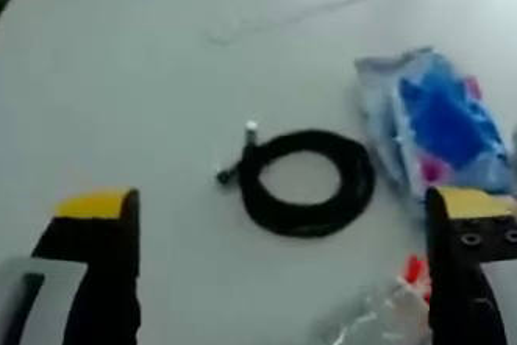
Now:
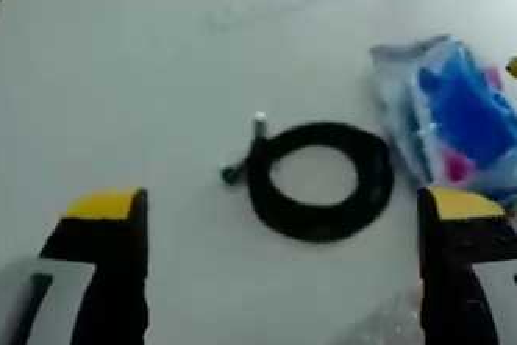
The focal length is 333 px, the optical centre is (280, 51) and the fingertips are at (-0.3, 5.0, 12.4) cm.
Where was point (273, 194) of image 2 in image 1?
[263, 196]
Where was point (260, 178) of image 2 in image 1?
[251, 182]
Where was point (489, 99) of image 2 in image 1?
[465, 108]
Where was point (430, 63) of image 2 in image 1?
[410, 74]
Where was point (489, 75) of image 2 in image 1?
[468, 84]
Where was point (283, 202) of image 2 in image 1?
[273, 203]
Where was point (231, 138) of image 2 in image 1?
[224, 145]
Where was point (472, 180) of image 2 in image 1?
[447, 182]
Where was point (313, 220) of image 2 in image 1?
[299, 220]
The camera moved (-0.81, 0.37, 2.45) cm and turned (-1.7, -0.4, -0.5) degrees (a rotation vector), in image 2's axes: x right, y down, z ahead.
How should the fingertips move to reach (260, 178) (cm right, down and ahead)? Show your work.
In image 1: (251, 182)
Lens distortion: small
Corrected for the turn = (251, 182) rotated by (1.7, 0.4, 0.5) degrees = (253, 170)
Parallax in y = 170 - 178 = -8 px, too small to triangulate
Estimated depth ~ 23.0 cm
Right of the camera ~ -1.5 cm
Down from the camera ~ 9.3 cm
Offset = (right, down, depth) - fingertips = (-1.5, 9.3, 23.0) - (-0.3, 5.0, 12.4) = (-1.2, 4.3, 10.6) cm
Between the fingers? no
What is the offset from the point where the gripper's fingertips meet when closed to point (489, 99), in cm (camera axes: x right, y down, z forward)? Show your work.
In image 1: (465, 108)
Lens distortion: too large to triangulate
Estimated depth ~ 21.8 cm
Right of the camera ~ 16.1 cm
Down from the camera ~ 3.7 cm
Offset = (right, down, depth) - fingertips = (16.1, 3.7, 21.8) - (-0.3, 5.0, 12.4) = (16.4, -1.3, 9.4) cm
Between the fingers? no
